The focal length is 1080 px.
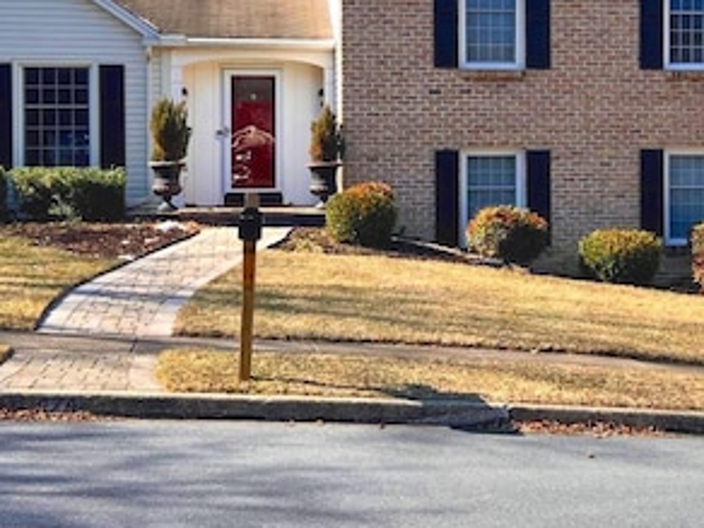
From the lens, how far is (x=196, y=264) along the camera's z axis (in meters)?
13.9

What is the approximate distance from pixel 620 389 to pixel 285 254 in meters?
7.36

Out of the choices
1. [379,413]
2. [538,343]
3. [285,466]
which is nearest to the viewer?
[285,466]

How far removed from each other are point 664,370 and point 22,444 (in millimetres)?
5557

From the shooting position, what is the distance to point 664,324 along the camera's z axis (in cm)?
1213

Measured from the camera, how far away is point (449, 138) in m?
17.7

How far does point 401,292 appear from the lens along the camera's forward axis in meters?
12.7

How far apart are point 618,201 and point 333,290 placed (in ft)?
24.2

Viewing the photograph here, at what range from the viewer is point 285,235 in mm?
16501

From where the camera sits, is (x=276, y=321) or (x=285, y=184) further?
(x=285, y=184)

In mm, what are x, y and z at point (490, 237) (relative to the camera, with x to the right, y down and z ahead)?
(2143, -411, 16645)

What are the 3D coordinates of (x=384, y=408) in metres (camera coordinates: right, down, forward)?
(0.23, 1.00, 7.69)

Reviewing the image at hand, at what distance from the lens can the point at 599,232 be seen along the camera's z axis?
17259mm

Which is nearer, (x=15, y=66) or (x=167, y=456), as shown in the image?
(x=167, y=456)

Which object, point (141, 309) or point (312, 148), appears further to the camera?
point (312, 148)

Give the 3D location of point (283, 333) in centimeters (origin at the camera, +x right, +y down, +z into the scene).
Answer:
(-62, 63, 1008)

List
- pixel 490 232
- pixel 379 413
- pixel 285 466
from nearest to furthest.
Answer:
pixel 285 466, pixel 379 413, pixel 490 232

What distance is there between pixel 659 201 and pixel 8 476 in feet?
46.1

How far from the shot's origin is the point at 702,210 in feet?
59.8

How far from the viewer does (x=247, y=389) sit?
25.9 ft

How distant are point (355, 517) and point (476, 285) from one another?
8485mm

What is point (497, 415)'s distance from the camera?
304 inches

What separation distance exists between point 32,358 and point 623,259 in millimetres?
10282
